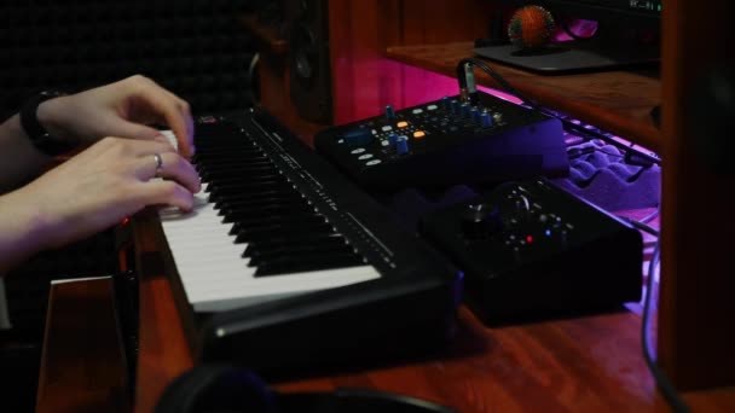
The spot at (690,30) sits 1022 millimeters from the camera.
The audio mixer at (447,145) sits 1393 millimeters from the camera.
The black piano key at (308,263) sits 1129 millimeters from the camera.
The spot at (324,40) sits 1927 millimeters from the camera.
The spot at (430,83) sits 1903 millimeters from the camera.
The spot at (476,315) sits 1176 millimeters from the camera.
